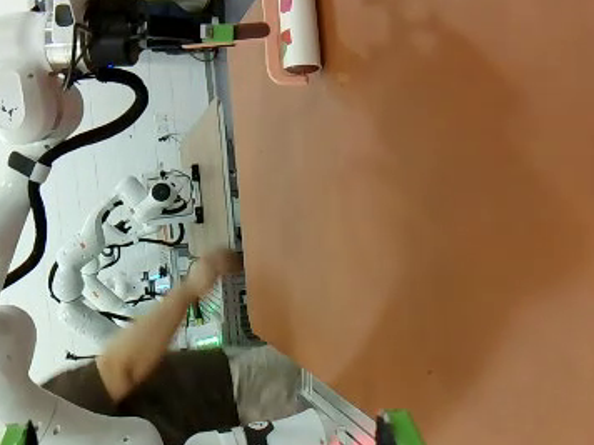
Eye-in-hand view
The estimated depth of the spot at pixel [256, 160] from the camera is 117.6 cm.
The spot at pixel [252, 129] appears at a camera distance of 117.5 cm.
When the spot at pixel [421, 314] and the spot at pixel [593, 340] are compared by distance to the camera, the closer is the spot at pixel [593, 340].
